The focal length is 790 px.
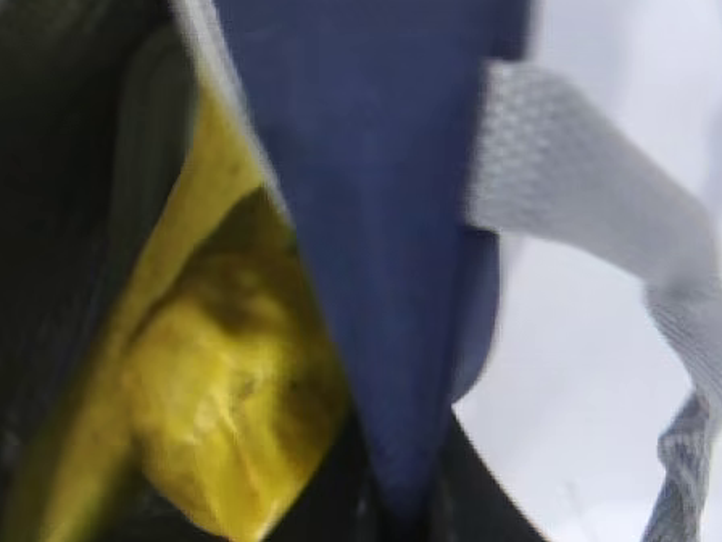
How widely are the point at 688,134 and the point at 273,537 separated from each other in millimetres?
276

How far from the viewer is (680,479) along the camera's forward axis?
0.982ft

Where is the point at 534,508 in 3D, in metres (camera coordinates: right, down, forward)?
(0.070, 0.096, 0.313)

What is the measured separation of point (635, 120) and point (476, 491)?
0.26 meters

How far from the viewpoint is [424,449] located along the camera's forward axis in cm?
9.8

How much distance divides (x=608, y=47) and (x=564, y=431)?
155 millimetres

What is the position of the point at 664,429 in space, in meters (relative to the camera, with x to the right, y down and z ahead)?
(0.118, 0.062, 0.302)

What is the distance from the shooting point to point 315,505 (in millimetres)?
87

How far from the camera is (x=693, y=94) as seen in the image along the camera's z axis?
1.007 feet

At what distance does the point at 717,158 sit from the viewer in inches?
11.93

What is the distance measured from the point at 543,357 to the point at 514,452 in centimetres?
4.0

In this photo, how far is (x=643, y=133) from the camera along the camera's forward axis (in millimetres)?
311

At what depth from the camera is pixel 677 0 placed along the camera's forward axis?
1.019ft

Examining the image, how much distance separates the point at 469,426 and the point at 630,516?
7.1cm

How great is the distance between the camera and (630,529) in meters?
0.30

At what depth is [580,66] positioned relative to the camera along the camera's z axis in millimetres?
319

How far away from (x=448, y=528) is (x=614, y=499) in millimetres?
250

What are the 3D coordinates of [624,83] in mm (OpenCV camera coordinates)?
(105, -75, 314)
